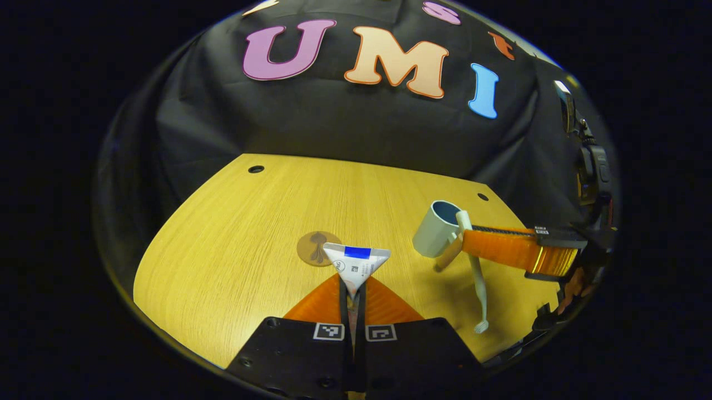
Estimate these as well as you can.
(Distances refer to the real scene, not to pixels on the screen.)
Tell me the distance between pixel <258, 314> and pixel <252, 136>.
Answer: They're about 639 mm apart.
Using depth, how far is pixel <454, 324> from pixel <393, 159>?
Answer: 605 mm
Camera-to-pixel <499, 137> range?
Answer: Close to 523 mm.
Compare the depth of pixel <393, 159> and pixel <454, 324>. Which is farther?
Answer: Pixel <393, 159> is farther.
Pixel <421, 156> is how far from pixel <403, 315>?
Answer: About 648 mm.
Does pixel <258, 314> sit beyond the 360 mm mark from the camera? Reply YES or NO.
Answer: NO
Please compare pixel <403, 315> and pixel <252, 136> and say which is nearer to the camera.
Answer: Pixel <403, 315>, I think.
